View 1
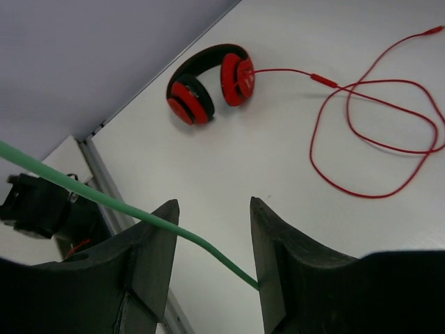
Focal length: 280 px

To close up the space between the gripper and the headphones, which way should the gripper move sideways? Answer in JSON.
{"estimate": "left"}

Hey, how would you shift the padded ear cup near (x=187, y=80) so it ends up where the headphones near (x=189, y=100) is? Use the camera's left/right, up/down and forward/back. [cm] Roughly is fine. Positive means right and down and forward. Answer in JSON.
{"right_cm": 0, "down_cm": 4, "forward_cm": -1}

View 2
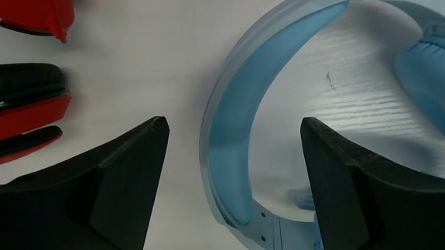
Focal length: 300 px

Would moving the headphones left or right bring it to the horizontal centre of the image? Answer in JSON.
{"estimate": "left"}

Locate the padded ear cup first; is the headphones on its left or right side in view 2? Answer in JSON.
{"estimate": "right"}

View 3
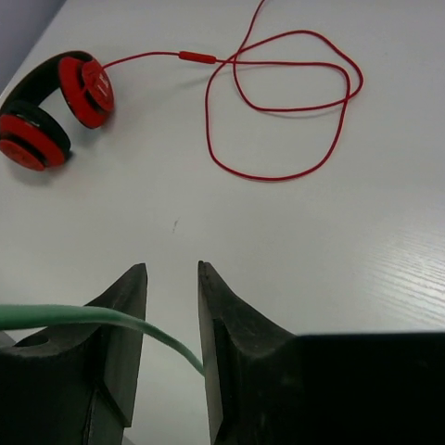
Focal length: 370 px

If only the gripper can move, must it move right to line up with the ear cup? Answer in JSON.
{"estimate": false}

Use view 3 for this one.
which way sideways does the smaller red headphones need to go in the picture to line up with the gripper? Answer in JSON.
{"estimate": "right"}

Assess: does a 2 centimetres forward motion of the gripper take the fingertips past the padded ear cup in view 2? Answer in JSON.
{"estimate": false}

